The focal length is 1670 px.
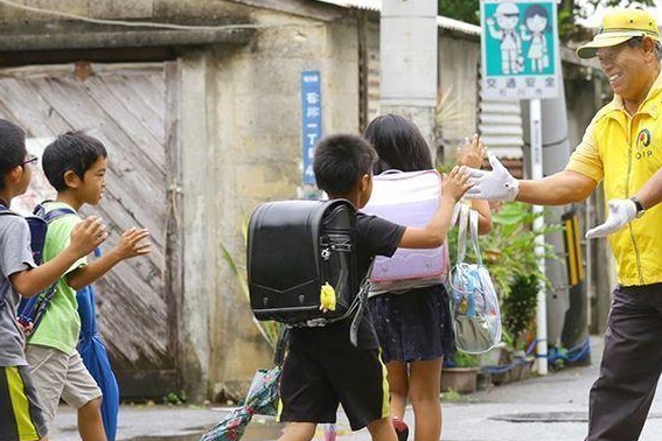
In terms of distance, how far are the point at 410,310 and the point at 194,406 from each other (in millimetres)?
5022

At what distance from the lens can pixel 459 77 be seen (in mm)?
14955

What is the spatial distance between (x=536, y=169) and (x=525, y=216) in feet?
4.46

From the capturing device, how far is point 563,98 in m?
15.4

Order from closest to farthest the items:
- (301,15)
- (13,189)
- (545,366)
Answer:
(13,189) → (301,15) → (545,366)

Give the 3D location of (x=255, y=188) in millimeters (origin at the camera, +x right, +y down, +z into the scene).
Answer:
(-574, -243, 12633)

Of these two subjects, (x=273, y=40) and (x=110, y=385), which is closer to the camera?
(x=110, y=385)

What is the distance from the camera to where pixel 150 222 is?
12.8m

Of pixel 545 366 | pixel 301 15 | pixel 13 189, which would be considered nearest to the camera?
pixel 13 189

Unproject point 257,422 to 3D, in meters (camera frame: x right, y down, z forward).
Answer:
(-0.50, 1.38, 11.42)

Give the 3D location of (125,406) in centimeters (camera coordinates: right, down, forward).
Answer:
(-156, 142, 1270)

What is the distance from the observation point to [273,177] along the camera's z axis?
1260cm

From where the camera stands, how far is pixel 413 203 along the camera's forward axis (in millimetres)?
7601

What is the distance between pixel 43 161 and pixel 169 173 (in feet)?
18.0

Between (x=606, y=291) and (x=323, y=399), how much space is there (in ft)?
42.0

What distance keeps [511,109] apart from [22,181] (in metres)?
9.57

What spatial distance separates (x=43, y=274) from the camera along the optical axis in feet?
20.3

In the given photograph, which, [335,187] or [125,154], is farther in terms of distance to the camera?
[125,154]

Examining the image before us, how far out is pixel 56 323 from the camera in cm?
708

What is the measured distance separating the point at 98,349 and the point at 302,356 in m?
1.34

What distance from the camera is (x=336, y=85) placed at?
496 inches

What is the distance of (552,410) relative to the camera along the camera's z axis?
11547 millimetres

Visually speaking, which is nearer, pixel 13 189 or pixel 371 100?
pixel 13 189
